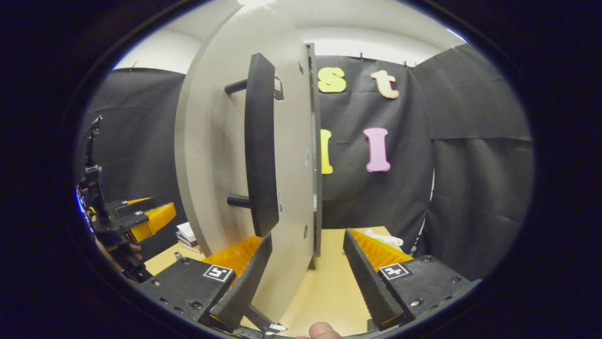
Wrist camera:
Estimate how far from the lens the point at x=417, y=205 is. 82.4 centimeters.
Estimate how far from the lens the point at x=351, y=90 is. 86.2 centimeters.
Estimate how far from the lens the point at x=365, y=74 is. 82.1 centimeters.
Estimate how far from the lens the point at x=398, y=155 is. 83.5 centimeters.
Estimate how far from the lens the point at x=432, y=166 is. 76.6 centimeters.
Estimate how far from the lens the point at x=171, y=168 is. 80.5 centimeters.
